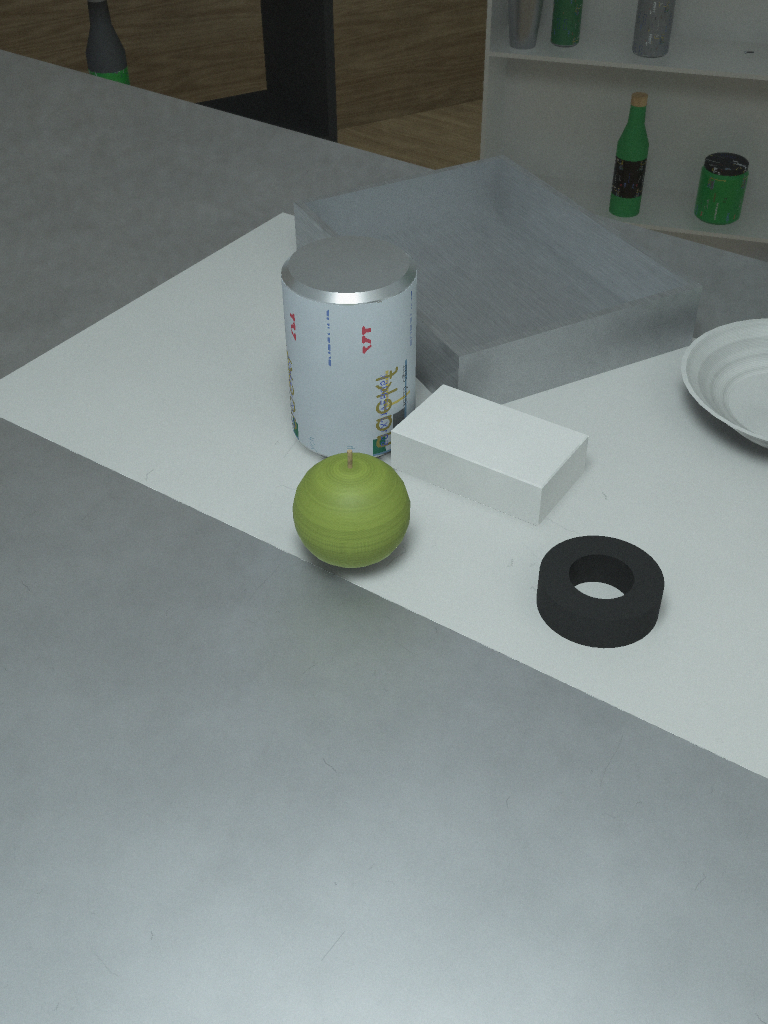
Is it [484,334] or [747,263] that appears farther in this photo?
[747,263]

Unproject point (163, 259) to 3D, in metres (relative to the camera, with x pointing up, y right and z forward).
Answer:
(0.191, -0.167, 0.853)

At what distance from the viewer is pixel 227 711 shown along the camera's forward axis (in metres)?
0.515

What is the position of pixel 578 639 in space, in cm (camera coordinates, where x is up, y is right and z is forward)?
(-6.1, 9.4, 54.3)

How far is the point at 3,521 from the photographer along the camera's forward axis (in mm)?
619

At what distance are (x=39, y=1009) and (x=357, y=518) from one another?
25.3 centimetres

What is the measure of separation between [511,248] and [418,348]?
0.191 metres

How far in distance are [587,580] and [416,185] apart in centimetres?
40.9

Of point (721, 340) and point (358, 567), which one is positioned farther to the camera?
point (721, 340)

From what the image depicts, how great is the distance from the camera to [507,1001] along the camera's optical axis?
410 mm

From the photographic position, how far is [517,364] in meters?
0.688

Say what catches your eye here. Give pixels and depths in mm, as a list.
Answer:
- can (350, 342): 602 mm

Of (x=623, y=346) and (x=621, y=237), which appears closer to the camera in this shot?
(x=623, y=346)

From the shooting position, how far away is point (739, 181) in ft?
7.039

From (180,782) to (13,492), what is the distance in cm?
23.4

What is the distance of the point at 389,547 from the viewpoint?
1.861ft

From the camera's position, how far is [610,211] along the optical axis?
2249 mm

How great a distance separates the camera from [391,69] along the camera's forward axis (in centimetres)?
337.9
